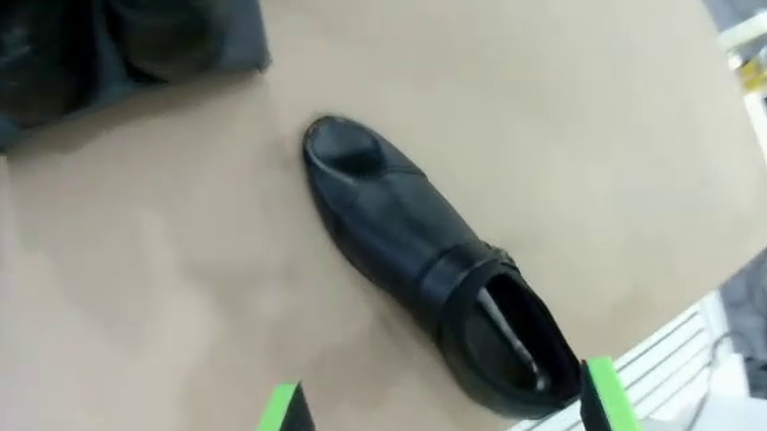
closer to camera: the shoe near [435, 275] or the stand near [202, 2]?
That's the stand.
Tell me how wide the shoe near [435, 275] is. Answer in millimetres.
70 mm or so.
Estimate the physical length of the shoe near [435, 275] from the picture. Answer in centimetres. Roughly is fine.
It's about 27 cm long.
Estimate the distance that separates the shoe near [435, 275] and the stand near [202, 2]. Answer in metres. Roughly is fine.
Close to 0.21 m.
